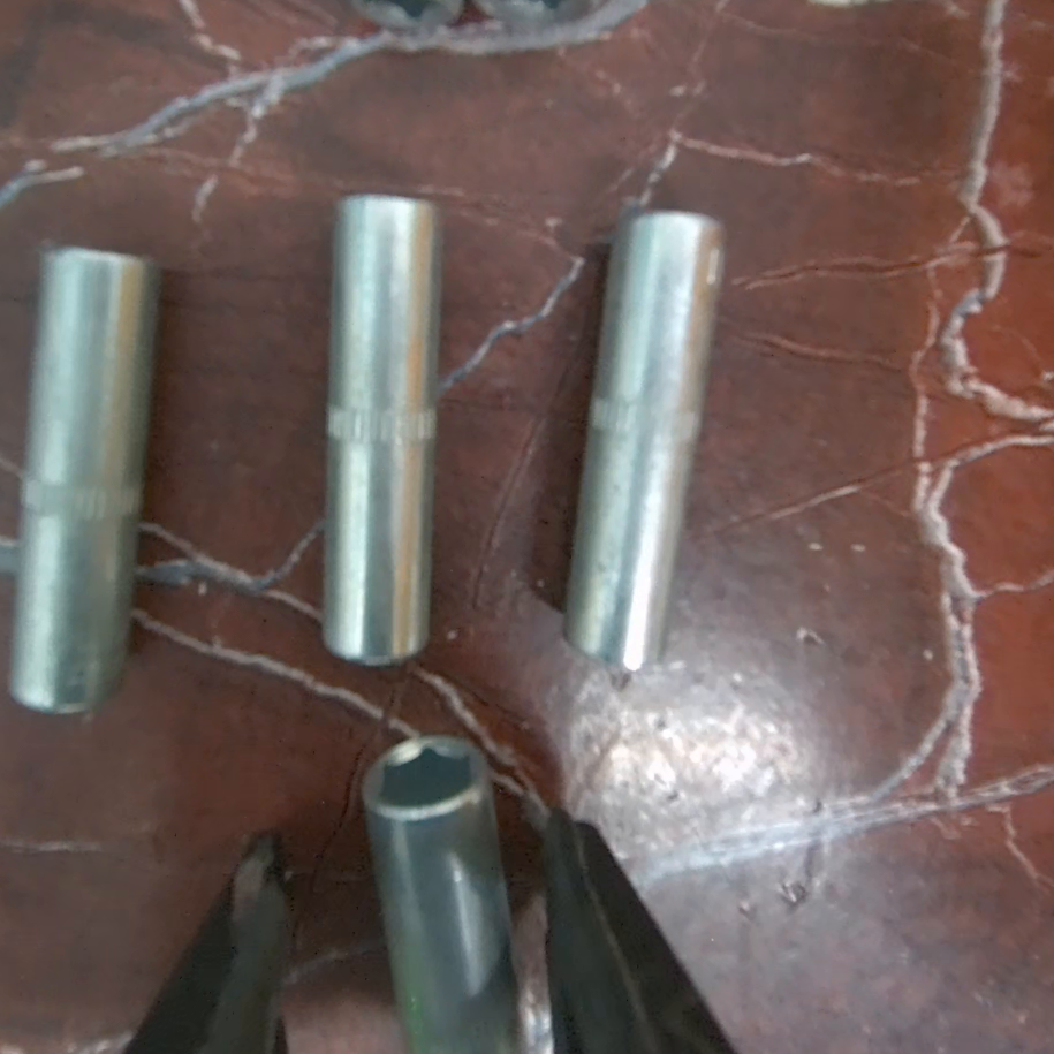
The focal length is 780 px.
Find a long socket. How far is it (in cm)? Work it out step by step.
Position in the image: (97, 288)
Edge pixels: (62, 712), (103, 252)
Span in the image = √((103 − 62)² + (712 − 252)²) = 462 px
Actual span ≈ 4.5 cm
Distance from the camera = focal length × actual span / span in the image = 780 × 4.5 / 462 = 7.6 cm
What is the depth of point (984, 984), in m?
0.106
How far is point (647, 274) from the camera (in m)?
0.081
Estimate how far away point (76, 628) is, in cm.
8.1
